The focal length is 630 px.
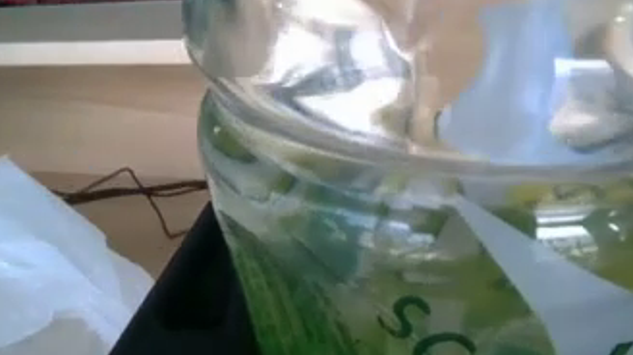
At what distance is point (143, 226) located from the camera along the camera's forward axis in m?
0.541

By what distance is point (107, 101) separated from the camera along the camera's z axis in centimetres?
60.1

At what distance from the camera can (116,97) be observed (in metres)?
0.593

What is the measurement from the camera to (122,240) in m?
0.529

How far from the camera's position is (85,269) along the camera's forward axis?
314 mm

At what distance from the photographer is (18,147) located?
0.678 meters

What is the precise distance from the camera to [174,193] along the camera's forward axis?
58.4 cm

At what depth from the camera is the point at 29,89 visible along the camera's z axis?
63.0cm

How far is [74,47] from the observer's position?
1.631 ft
